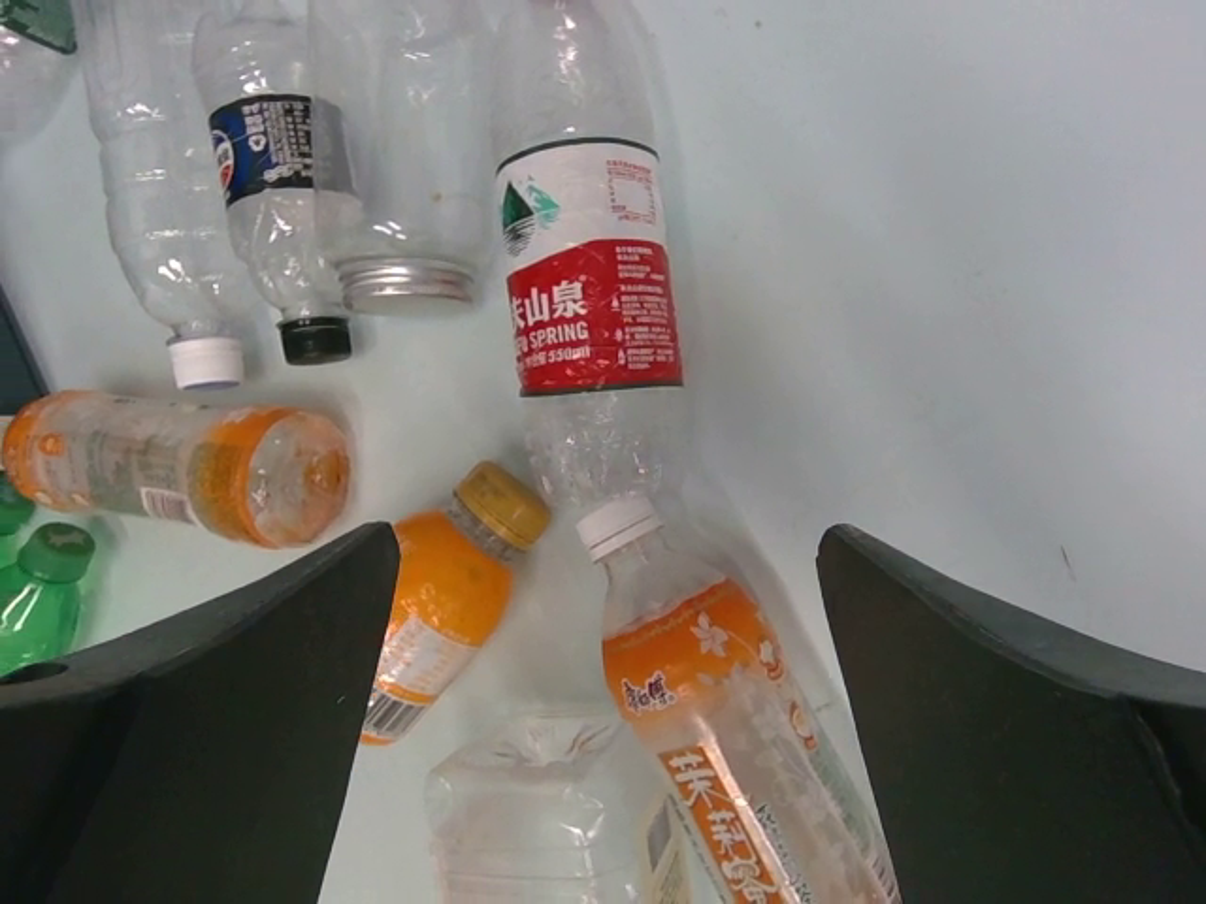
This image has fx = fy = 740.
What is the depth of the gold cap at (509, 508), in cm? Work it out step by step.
Actual size ≈ 3.7 cm
Endpoints: (471, 473), (539, 536)
Size in pixels = sqrt((539 - 471)^2 + (536 - 473)^2) = 93 px
Depth = focal length * actual size / size in pixels = 740 * 3.7 / 93 = 29.4 cm
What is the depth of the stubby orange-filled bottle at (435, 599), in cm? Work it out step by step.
Actual size ≈ 12.1 cm
Endpoints: (366, 743), (499, 468)
Size in pixels = sqrt((499 - 366)^2 + (743 - 468)^2) = 305 px
Depth = focal length * actual size / size in pixels = 740 * 12.1 / 305 = 29.4 cm
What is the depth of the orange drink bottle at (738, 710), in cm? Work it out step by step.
Actual size ≈ 5.3 cm
Endpoints: (656, 754), (793, 681)
Size in pixels = sqrt((793 - 656)^2 + (754 - 681)^2) = 155 px
Depth = focal length * actual size / size in pixels = 740 * 5.3 / 155 = 25.3 cm
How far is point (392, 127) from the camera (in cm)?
32.1
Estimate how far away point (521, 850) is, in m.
0.252
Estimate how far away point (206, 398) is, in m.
0.392
